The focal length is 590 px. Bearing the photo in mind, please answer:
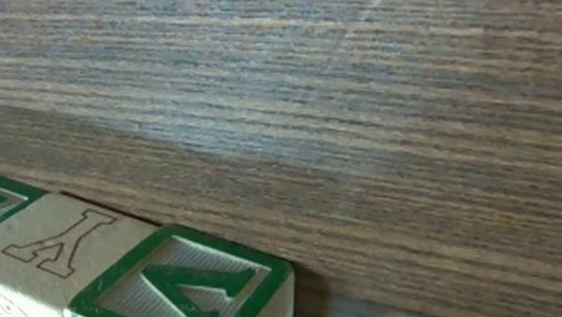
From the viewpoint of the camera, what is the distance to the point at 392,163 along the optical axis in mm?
90

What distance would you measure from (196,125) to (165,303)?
0.102 ft

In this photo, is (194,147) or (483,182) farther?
(194,147)

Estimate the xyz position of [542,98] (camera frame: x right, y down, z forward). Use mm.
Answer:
(34, -8, 77)

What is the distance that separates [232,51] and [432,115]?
0.109ft

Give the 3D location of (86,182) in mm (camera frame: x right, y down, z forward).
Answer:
(-41, 5, 125)

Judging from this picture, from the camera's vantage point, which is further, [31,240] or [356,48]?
[31,240]

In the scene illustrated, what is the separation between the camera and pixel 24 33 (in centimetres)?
11.5

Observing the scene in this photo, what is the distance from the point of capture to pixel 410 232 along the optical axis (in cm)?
9.3

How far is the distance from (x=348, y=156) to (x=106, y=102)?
0.162ft

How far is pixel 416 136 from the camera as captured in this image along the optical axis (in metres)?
0.087

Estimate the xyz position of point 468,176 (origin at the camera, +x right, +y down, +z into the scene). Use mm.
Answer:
(27, 3, 85)

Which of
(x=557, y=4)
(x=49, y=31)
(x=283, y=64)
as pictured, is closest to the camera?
(x=557, y=4)

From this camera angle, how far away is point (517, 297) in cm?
9.0

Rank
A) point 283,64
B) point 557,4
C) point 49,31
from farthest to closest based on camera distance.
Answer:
point 49,31 > point 283,64 > point 557,4

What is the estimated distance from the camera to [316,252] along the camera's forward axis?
10.4 centimetres

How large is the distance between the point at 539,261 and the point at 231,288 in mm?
49

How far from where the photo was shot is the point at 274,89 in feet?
0.310

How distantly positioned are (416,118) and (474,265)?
25 millimetres

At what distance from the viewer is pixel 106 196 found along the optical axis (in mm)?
124

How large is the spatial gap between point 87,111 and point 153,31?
2.5cm

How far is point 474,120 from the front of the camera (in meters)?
0.082

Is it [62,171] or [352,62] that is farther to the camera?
[62,171]
